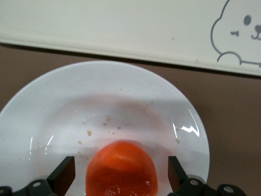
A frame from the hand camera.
### Tell me the distance from the camera to the orange seen at x=121, y=169. No need to be exact. Say it as you would aloud.
fourteen centimetres

